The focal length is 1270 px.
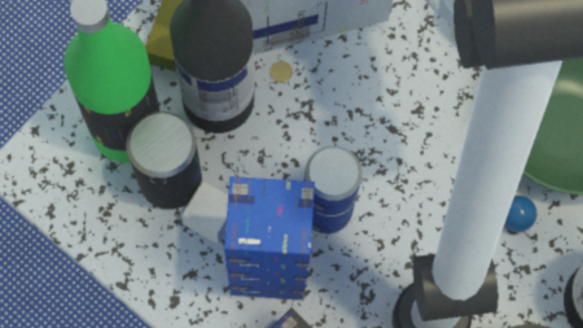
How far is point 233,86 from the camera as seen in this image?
120.4 centimetres

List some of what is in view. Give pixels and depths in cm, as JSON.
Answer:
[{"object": "bottle", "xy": [108, 75], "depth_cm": 110.9}, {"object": "can", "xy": [333, 187], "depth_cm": 116.5}]

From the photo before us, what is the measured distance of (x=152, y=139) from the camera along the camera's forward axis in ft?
3.90

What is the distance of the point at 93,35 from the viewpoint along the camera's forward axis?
3.449 feet

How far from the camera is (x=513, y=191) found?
90.3 cm

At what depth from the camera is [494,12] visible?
2.284ft

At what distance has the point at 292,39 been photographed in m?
1.34

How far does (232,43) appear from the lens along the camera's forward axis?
3.709ft

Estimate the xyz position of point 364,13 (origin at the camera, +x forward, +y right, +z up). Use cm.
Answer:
(132.4, 7.6, 15.6)

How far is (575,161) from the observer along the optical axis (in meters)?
1.31
